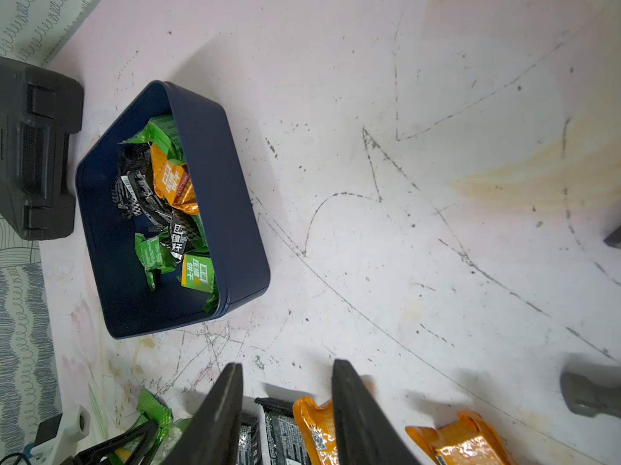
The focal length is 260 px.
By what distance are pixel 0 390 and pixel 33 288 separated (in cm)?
17.7

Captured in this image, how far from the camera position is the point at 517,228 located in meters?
0.159

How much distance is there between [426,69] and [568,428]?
0.674 ft

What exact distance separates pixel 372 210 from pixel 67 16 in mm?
552

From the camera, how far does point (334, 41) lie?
0.633 ft

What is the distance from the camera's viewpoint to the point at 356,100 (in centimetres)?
19.0

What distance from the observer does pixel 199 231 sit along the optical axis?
0.763ft

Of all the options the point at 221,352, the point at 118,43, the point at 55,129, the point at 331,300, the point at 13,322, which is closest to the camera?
the point at 331,300

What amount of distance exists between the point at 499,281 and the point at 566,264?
29mm

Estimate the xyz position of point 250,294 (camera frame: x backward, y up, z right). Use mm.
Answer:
(-209, -47, -50)

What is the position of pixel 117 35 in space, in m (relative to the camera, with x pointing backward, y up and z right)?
(-0.307, 0.236, -0.248)

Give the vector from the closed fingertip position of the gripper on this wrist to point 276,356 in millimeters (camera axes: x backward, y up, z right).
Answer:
(-143, -57, -23)

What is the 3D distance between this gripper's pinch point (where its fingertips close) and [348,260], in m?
0.117

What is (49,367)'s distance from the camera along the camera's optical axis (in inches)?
19.84

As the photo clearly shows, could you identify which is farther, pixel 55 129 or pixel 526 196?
pixel 55 129

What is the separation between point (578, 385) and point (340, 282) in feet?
0.426

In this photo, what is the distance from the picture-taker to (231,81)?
0.235 metres

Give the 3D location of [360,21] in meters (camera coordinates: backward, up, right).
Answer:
(-0.184, 0.137, 0.034)

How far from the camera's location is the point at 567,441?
6.24 inches

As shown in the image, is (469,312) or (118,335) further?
(118,335)

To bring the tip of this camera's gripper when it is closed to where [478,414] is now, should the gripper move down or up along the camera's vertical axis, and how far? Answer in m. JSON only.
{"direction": "down", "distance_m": 0.054}

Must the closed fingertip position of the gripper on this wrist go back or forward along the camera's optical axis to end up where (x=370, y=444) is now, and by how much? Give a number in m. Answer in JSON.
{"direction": "back", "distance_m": 0.033}

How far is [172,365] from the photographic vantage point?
0.308 metres

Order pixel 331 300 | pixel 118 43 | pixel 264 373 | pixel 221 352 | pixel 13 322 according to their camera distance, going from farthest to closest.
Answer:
pixel 13 322
pixel 118 43
pixel 221 352
pixel 264 373
pixel 331 300

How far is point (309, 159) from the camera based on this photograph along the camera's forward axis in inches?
8.21

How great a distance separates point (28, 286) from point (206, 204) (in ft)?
1.988
